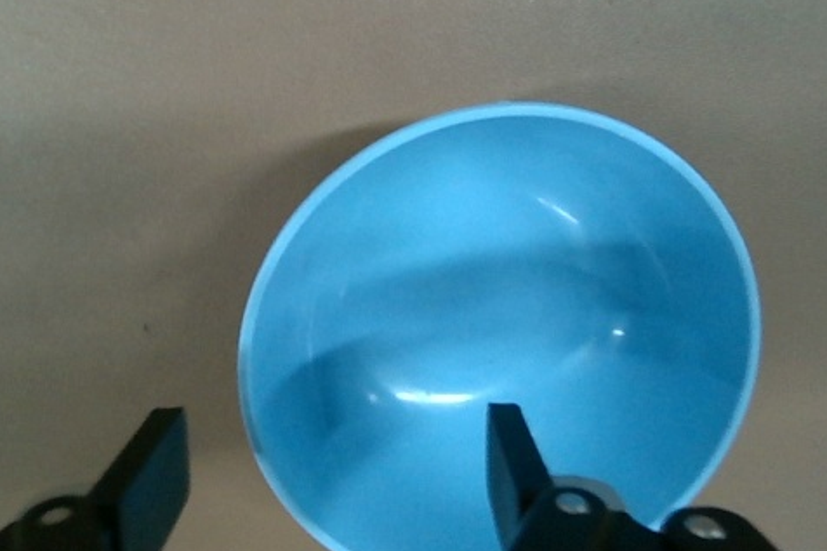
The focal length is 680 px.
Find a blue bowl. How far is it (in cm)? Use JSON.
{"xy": [532, 256], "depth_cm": 21.4}
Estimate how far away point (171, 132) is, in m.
0.203
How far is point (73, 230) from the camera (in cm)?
20.5
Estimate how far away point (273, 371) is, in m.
0.176
